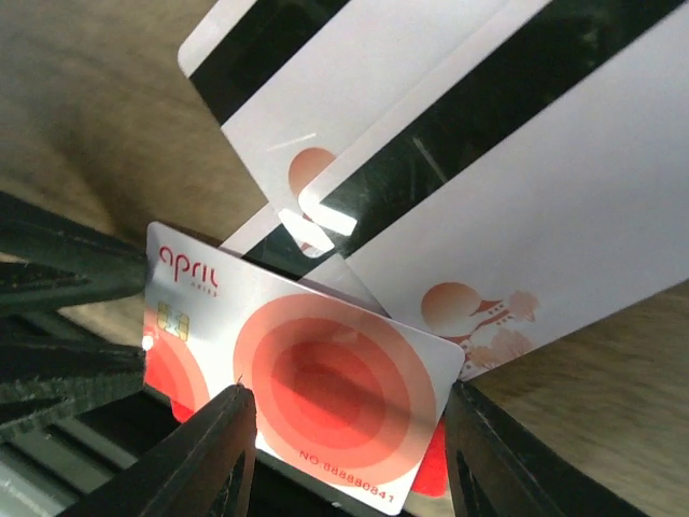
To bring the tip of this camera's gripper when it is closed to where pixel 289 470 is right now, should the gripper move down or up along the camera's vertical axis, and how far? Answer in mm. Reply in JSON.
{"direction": "down", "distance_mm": 28}

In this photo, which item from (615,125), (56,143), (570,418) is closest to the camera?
(615,125)

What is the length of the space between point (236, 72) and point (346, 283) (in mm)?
49

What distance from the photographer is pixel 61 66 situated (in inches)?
3.97

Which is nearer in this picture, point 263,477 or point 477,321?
point 477,321

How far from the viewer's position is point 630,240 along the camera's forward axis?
2.74 inches

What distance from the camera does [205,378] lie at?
0.388ft

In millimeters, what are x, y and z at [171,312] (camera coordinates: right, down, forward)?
(-47, 15, 115)

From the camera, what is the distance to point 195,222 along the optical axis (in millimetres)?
102

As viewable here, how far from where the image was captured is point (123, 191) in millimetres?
107

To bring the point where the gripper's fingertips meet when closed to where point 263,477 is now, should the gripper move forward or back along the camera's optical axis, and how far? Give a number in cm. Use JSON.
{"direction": "forward", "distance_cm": 3.3}

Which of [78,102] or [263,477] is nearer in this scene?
[78,102]

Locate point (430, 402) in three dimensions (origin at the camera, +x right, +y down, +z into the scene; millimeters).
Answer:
(19, 32, 93)

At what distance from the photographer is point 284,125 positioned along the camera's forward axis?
0.085 meters

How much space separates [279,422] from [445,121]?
0.281 ft

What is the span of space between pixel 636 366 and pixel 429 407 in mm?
41

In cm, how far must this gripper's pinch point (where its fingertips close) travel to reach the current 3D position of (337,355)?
1.2

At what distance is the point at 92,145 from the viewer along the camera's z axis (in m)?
0.106

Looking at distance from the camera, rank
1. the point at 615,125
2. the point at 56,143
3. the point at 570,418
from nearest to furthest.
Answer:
the point at 615,125
the point at 570,418
the point at 56,143

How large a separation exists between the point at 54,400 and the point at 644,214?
0.115m

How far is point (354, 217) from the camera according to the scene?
0.087 m

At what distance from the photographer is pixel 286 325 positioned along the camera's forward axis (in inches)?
4.00

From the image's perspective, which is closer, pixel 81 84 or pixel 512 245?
pixel 512 245

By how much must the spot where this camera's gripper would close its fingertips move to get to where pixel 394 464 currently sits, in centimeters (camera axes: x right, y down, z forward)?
(1.1, 1.6, 0.7)

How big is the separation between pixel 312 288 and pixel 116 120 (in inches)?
2.46

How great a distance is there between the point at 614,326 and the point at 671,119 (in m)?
0.036

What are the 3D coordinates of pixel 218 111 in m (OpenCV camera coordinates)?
(-0.027, -0.031, 0.089)
